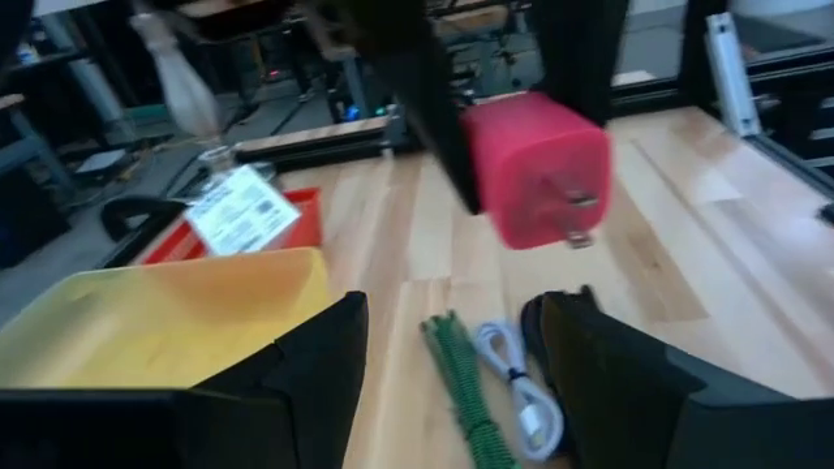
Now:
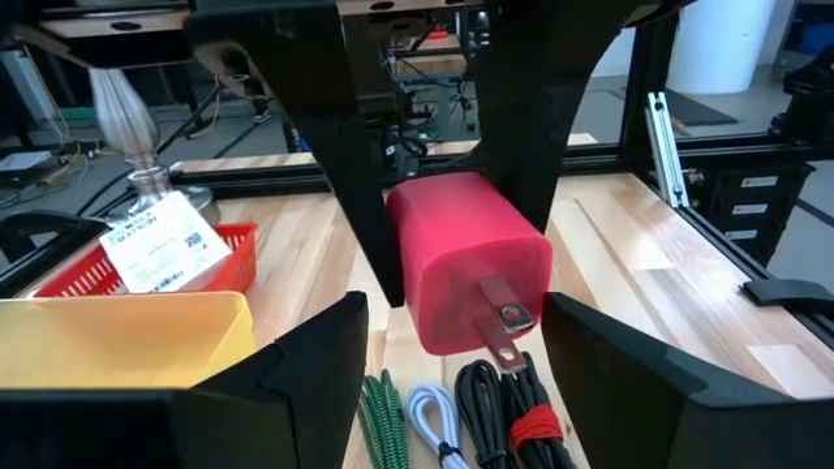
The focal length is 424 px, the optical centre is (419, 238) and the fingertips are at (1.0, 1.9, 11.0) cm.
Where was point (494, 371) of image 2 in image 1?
[560, 295]
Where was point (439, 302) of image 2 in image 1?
[513, 199]
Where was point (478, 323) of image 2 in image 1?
[550, 215]
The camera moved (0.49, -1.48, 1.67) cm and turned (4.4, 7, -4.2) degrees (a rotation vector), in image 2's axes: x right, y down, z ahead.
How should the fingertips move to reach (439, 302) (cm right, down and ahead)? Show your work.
Same point in image 1: (513, 199)
Lens distortion: small
With the camera's turn undone = (513, 199) rotated by (-4.4, -7, 4.2) degrees = (461, 237)
Disparity in y = 237 − 302 = -65 px
Pixels from centre = 237 − 238 = -1 px
Depth = (focal length × move down − pixels from centre × move ahead) / disparity = (424 × (-1.48) − (-1) × 1.67) / (-65) = (-627.52 − (-1.67)) / (-65) = -625.85 / (-65) = 9.6 cm
Right of the camera = (x − centre x) × depth / focal length = (439 − 419) × 9.6 / 424 = 0.5 cm
Down from the camera = (y − centre y) × depth / focal length = (302 − 238) × 9.6 / 424 = 1.4 cm
From the fingertips = (right, down, depth) − fingertips = (0.5, 1.4, 9.6) − (1.0, 1.9, 11.0) = (-0.5, -0.5, -1.4) cm
Would the fingertips close on that exact spot? yes
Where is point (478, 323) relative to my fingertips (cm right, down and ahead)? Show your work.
Same point in image 1: (550, 215)
Lens distortion: small
With the camera's turn undone = (550, 215) rotated by (-4.4, -7, 4.2) degrees = (495, 255)
Disparity in y = 255 − 323 = -68 px
Pixels from centre = 255 − 238 = 17 px
Depth = (focal length × move down − pixels from centre × move ahead) / disparity = (424 × (-1.48) − 17 × 1.67) / (-68) = (-627.52 − 28.39) / (-68) = -655.91 / (-68) = 9.6 cm
Right of the camera = (x − centre x) × depth / focal length = (478 − 419) × 9.6 / 424 = 1.3 cm
Down from the camera = (y − centre y) × depth / focal length = (323 − 238) × 9.6 / 424 = 1.9 cm
From the fingertips = (right, down, depth) − fingertips = (1.3, 1.9, 9.6) − (1.0, 1.9, 11.0) = (0.3, 0.0, -1.4) cm
Would the fingertips close on that exact spot? yes
